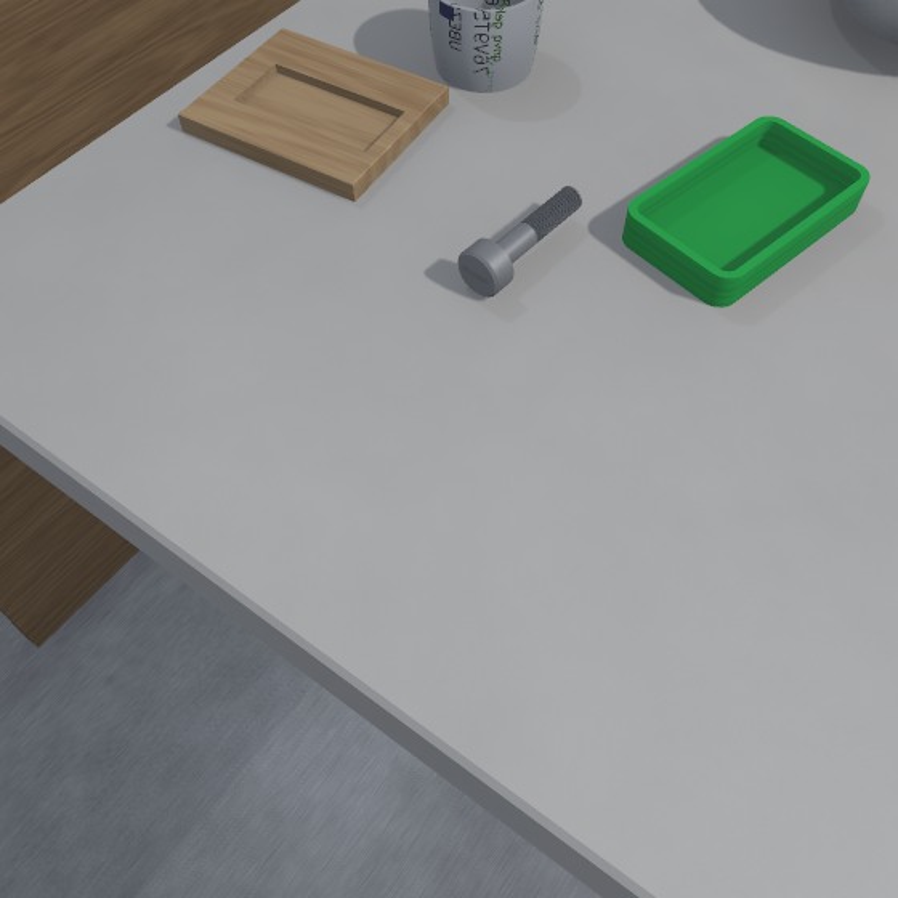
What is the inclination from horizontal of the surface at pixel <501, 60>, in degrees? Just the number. 86
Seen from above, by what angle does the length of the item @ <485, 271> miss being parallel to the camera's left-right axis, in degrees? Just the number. 48
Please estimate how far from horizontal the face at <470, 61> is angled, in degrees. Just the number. 85
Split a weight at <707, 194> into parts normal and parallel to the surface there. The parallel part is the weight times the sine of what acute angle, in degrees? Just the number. 0
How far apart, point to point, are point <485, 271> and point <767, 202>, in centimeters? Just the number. 12.0
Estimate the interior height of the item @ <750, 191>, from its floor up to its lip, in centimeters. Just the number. 1.1
